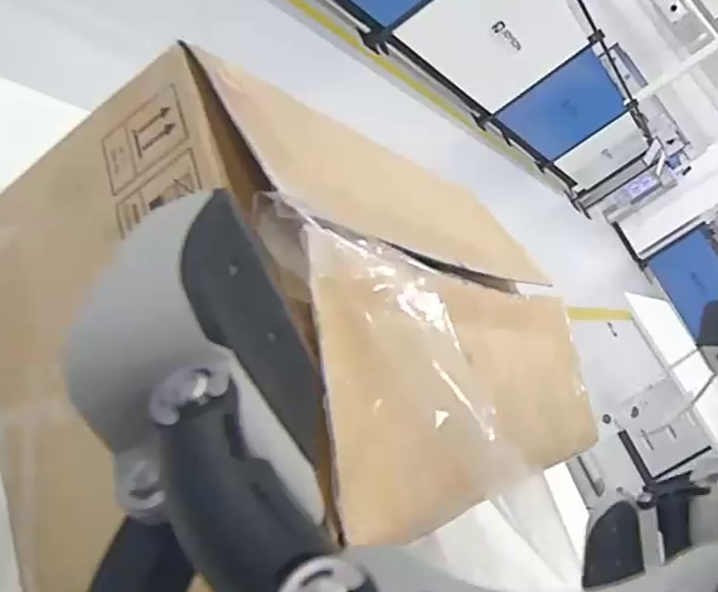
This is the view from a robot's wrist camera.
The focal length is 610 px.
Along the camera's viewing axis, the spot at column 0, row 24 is 136.8 centimeters out.
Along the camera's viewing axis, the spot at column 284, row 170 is 28.7 centimeters out.
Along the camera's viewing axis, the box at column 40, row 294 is 33.2 centimeters out.
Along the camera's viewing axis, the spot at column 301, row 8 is 274.0 centimeters out.
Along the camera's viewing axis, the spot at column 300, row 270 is 25.7 centimeters out.
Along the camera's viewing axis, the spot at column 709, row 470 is 32.2 centimeters out.
